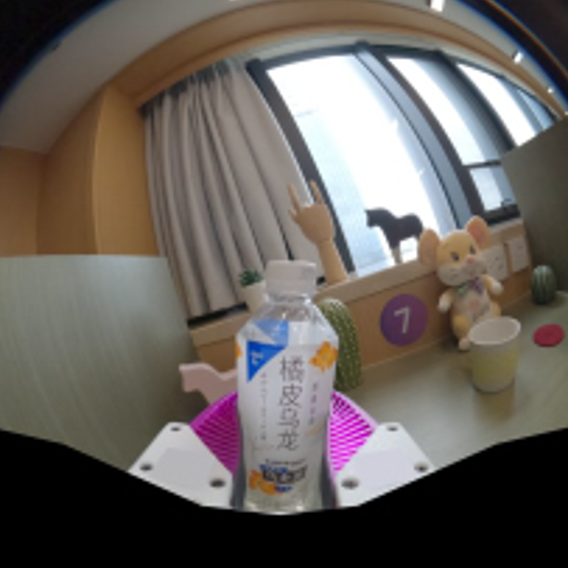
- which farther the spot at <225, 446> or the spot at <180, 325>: The spot at <180, 325>.
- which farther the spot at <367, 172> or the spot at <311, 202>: The spot at <367, 172>.
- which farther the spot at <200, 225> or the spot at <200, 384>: The spot at <200, 225>.
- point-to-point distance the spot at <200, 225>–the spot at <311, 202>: 16.3 in.
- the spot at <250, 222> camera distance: 33.0 in.
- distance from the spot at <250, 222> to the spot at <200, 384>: 23.1 in.
